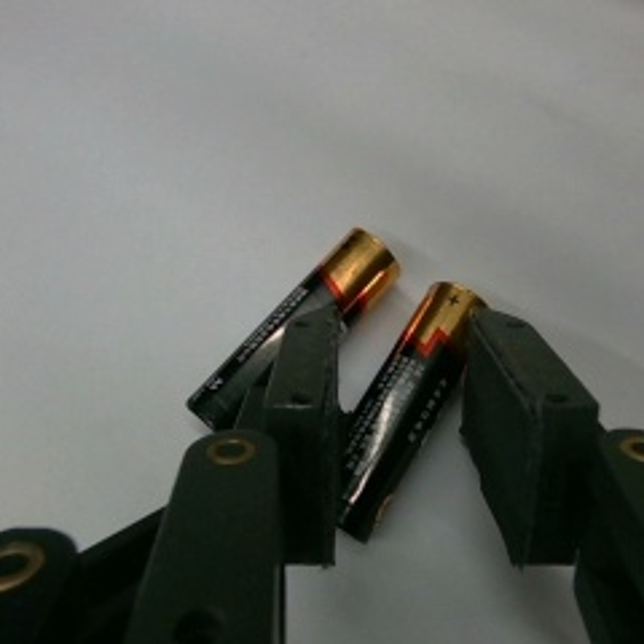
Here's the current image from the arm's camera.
- width across the black-and-copper cylindrical battery at (422, 368): 1.3cm
- estimated depth of the black-and-copper cylindrical battery at (422, 368): 10.2cm
- the black-and-copper cylindrical battery at (422, 368) maximum length: 4.8cm
